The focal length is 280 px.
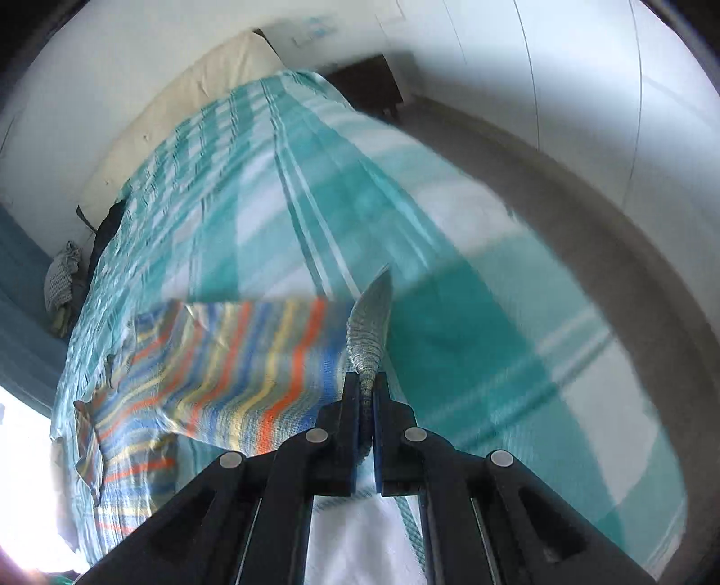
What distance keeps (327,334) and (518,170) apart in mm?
1072

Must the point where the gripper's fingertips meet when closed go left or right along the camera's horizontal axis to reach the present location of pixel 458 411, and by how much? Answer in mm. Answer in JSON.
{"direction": "right", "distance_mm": 47}

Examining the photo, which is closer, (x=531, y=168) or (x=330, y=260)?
(x=330, y=260)

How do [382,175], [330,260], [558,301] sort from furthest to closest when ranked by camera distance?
[382,175], [330,260], [558,301]

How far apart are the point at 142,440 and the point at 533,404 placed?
0.355m

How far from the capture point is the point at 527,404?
11.6 cm

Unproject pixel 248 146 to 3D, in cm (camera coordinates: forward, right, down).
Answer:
(57.1, -28.9, -41.2)

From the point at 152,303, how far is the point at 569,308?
0.501 m

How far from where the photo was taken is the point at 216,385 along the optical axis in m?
0.192

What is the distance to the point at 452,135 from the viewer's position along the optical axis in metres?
1.090

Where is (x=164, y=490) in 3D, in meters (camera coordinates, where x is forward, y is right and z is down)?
(0.167, -0.186, 0.170)

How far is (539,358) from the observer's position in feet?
0.407

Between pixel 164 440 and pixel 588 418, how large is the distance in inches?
13.09

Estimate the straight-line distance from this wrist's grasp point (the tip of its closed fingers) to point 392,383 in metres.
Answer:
0.025

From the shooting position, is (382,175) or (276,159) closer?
(382,175)

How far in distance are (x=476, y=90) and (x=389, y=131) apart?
0.975 m

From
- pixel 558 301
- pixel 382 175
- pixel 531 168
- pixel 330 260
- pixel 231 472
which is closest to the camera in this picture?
pixel 231 472

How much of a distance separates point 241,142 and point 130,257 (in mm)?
561

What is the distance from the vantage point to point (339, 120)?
371mm

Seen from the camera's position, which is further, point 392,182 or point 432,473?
point 392,182

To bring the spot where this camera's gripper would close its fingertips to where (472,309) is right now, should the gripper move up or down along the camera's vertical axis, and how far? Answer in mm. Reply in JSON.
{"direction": "up", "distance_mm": 37}

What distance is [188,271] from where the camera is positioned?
1.081 feet

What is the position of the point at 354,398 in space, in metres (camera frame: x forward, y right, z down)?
(0.097, -0.003, 0.032)

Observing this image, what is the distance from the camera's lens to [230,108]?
0.886 m

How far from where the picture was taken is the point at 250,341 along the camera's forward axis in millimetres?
203

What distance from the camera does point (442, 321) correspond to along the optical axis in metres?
0.153

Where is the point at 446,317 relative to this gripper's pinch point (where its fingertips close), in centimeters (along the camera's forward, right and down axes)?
(2.3, 4.6, -3.2)
